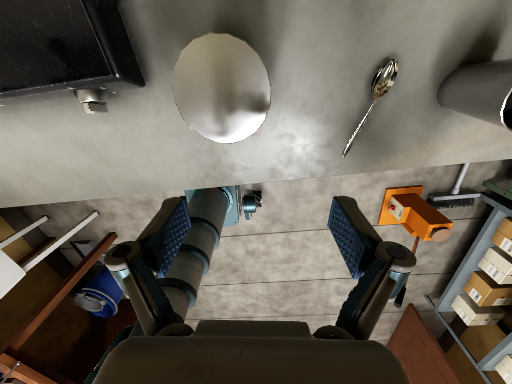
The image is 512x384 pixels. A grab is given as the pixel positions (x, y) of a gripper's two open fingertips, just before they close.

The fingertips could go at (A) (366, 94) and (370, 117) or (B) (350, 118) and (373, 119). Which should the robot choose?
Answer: B

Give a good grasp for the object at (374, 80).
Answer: [[359, 103], [376, 109]]

